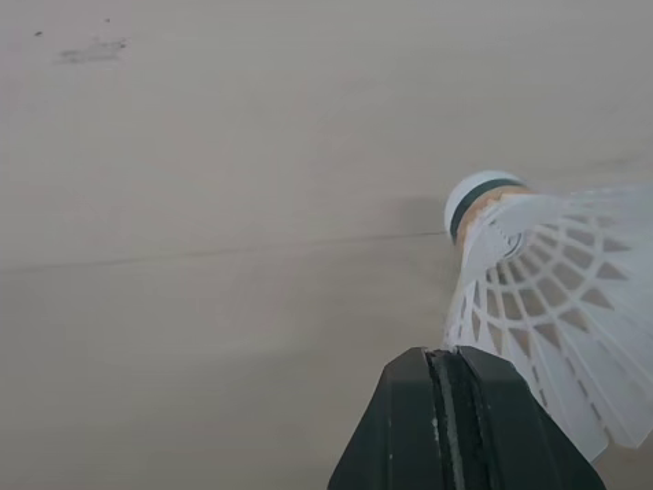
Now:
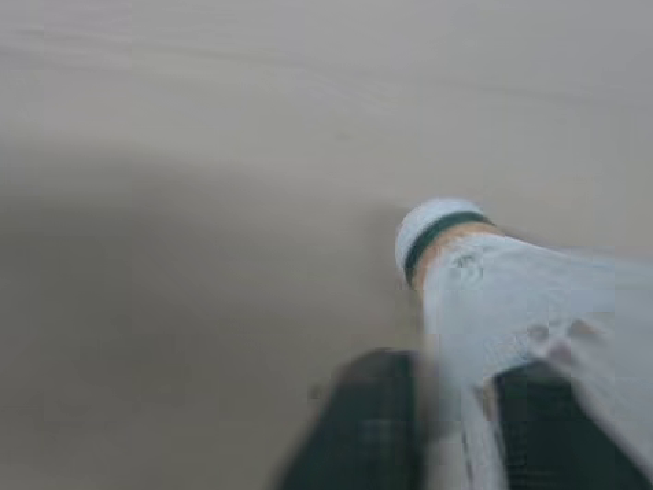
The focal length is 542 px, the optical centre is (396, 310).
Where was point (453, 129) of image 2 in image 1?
[50, 326]
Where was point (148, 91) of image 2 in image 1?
out of view
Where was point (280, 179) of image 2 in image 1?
out of view
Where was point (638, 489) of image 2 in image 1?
on the gripper
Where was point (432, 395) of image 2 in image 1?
moved
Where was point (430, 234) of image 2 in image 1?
moved
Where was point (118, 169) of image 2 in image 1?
out of view
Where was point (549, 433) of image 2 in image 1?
on the gripper
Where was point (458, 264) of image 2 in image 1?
moved
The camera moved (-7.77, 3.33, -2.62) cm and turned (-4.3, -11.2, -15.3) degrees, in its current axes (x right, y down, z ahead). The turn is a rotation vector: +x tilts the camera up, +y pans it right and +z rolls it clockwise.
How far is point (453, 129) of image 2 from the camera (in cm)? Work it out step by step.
Match in image 1: (50, 326)
Lens distortion: small
Without the rotation = (50, 326) rotated by (4.3, 11.2, 15.3) degrees = (194, 216)
Parallax in x = 194 − 453 = -259 px
Pixels from centre = 194 − 396 = -202 px
Depth = (focal length × move right − pixels from centre × move ahead) ÷ parallax = (542 × (-7.77) − (-202) × (-2.62)) ÷ (-259) = (-4211.34 − 529.24) ÷ (-259) = -4740.58 ÷ (-259) = 18.3 cm
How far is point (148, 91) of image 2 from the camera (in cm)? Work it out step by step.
Match in image 1: out of view, so can't triangulate
Estimated depth ≈ 19.3 cm
